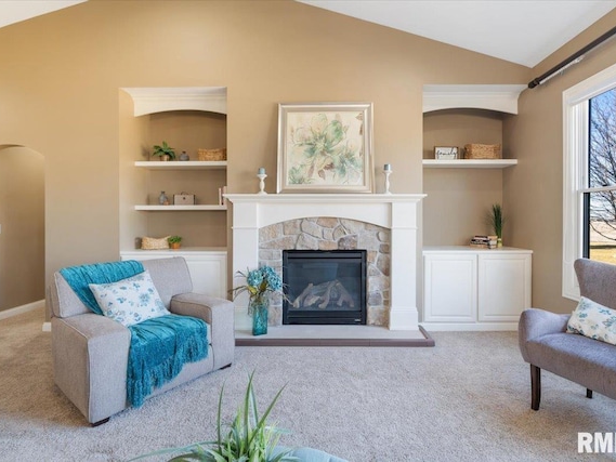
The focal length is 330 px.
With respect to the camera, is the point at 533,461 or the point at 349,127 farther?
the point at 349,127

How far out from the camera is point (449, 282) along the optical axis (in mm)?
3605

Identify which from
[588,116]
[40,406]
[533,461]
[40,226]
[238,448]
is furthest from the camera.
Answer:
[40,226]

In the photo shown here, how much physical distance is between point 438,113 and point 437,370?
3093 millimetres

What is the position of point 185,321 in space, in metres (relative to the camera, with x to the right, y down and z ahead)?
(-0.89, 0.66, 2.48)

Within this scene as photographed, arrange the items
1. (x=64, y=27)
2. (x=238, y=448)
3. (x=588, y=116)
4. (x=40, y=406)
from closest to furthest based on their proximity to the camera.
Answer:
(x=238, y=448), (x=40, y=406), (x=588, y=116), (x=64, y=27)

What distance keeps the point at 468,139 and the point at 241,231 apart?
3.04 meters

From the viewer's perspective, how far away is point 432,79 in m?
3.60

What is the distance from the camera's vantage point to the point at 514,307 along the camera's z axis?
11.8 feet

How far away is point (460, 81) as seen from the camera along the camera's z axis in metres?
3.59

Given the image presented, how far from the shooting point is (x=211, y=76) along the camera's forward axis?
368 cm

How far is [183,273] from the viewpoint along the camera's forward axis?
3059mm

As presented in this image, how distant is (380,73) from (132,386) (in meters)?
3.60

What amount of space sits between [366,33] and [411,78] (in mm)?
695

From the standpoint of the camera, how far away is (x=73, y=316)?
2.37 meters

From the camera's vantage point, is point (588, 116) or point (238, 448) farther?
point (588, 116)

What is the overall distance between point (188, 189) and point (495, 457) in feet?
13.2

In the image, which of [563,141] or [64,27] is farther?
[64,27]

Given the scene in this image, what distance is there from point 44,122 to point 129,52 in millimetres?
1201

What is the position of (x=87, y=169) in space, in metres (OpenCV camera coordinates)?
(-2.41, -0.68, 3.75)

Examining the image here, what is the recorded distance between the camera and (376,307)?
11.7ft

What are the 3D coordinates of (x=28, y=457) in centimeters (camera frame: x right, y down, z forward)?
(-142, 116, 176)

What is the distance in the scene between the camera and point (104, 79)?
3.73 meters
